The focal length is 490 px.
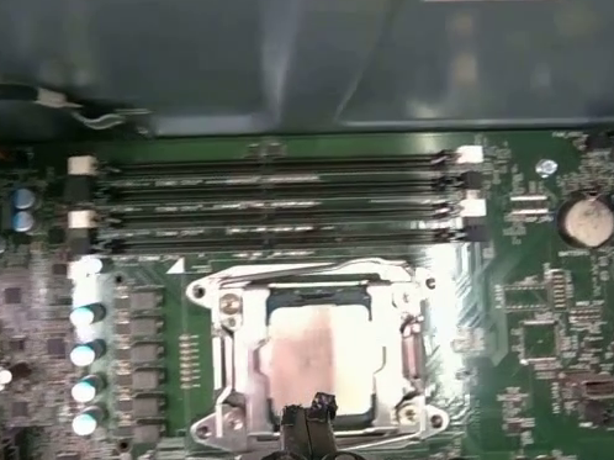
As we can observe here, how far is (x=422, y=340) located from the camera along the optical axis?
200 mm

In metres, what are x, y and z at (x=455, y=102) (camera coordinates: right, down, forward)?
(0.053, -0.046, 0.180)

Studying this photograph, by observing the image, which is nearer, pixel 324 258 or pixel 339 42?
pixel 339 42

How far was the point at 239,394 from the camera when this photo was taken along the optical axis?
19.1 centimetres

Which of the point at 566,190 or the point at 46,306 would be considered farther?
the point at 566,190

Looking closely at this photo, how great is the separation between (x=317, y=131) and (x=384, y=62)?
67mm

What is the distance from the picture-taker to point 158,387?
0.19 m

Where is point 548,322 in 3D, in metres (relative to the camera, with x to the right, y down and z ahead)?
(0.101, 0.039, 0.210)

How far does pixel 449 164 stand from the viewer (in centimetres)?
19.9

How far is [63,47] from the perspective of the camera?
0.12m

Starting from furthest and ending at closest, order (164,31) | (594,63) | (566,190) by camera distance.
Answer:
(566,190)
(594,63)
(164,31)

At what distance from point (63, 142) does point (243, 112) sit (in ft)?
0.26

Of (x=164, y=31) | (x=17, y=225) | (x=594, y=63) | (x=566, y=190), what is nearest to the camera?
(x=164, y=31)

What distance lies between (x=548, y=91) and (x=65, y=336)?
7.96 inches

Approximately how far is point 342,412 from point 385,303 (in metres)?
0.05

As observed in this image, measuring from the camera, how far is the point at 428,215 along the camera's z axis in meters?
0.20

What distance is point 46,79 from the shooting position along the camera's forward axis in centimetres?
14.2

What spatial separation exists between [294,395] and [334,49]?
128 mm

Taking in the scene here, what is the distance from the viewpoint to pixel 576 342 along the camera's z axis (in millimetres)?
211

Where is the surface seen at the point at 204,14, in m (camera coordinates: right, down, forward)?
(-0.023, -0.048, 0.109)

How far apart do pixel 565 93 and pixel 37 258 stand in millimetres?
208

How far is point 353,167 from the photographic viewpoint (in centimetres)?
20.4
